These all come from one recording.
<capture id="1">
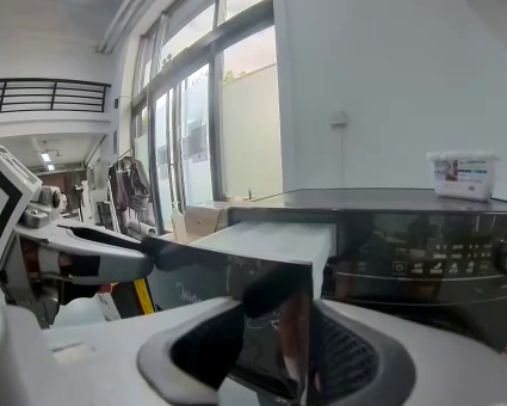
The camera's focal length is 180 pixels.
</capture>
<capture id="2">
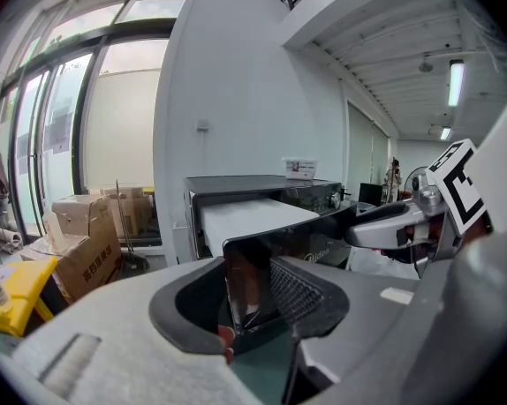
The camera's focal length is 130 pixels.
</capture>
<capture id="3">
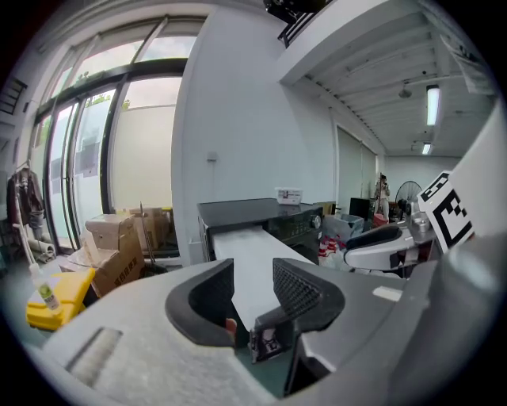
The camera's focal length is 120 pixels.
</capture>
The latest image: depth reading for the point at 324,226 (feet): 5
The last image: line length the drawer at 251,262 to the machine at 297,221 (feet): 1
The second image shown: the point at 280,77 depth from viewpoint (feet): 3
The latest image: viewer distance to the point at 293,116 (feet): 4
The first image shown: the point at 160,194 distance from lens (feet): 9
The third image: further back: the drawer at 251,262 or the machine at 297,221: machine
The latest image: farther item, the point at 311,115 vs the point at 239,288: point at 311,115
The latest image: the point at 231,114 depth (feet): 3
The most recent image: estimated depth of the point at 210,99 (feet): 3
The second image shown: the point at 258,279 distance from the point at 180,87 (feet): 4
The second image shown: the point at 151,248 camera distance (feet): 4
